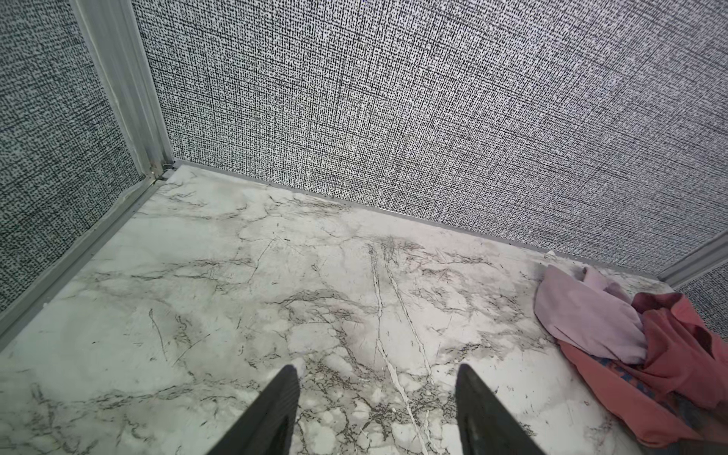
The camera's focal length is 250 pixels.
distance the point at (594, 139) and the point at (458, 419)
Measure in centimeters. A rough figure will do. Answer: 55 centimetres
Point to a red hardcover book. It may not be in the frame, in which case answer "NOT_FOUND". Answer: NOT_FOUND
